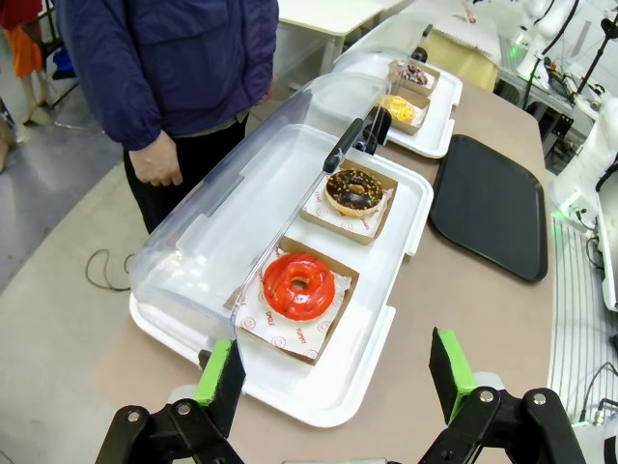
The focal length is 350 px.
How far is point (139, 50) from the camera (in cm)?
46.9
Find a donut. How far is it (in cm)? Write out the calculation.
Position in the image: (299, 282)
Endpoints: (264, 287), (334, 287)
Apparent span = 334 - 264 = 70 px
Physical span ~ 8.8 cm
Distance from the camera = focal length * physical span / apparent span = 350 * 8.8 / 70 = 44.0 cm
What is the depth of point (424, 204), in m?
0.58
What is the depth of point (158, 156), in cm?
55.7
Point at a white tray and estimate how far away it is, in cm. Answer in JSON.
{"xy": [323, 393], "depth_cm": 38.6}
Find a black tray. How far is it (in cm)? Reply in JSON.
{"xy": [488, 208], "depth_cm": 63.2}
